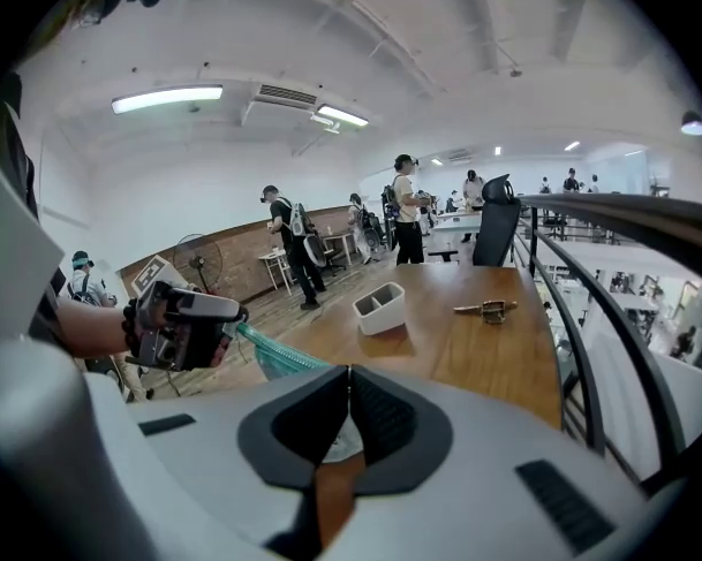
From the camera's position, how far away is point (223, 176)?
242.3 centimetres

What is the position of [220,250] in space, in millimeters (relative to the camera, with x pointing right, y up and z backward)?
(-2345, 538, -2667)

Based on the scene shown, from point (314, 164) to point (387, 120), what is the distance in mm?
2101

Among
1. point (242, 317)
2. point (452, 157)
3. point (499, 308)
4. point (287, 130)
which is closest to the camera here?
point (242, 317)

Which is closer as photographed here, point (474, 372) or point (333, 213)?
point (474, 372)

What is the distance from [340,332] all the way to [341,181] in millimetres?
4759

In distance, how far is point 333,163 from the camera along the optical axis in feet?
13.224

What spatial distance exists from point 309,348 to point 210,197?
3.451m

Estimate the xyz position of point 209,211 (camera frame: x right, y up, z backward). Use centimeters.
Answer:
(-246.6, 120.4, -239.5)

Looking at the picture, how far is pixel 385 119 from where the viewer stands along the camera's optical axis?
127.20 inches

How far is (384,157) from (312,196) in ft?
6.833

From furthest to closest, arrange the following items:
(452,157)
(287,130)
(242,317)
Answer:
1. (452,157)
2. (287,130)
3. (242,317)

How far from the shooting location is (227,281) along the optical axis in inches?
110.75

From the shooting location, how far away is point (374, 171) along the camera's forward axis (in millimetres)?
4197

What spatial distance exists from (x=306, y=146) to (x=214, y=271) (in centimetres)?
310.8

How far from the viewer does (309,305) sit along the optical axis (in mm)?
2365

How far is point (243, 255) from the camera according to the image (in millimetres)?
2979

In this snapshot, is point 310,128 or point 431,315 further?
point 310,128

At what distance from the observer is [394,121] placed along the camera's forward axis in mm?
3150

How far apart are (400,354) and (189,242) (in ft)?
11.463

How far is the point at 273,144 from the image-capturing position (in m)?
2.905

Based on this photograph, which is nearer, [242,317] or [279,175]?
[242,317]

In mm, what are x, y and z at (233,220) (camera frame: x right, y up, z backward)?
(-2158, 1102, -2731)
